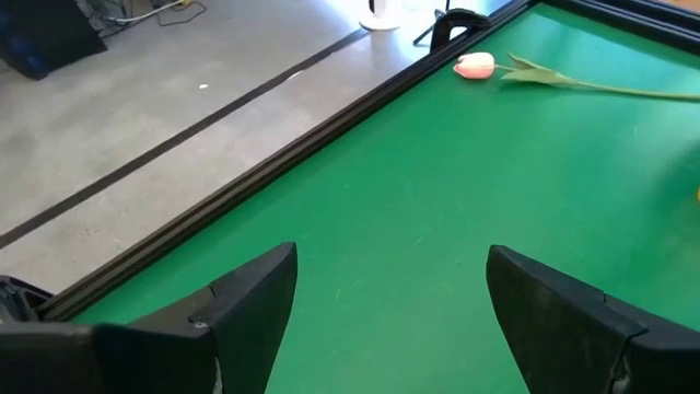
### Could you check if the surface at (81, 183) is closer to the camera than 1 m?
no

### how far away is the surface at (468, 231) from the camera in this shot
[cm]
36.0 cm

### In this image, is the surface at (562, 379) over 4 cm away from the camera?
yes

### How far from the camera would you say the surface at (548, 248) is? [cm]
34.1 cm

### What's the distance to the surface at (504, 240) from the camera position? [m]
0.351 m

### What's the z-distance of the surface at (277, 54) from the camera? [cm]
210.2 cm

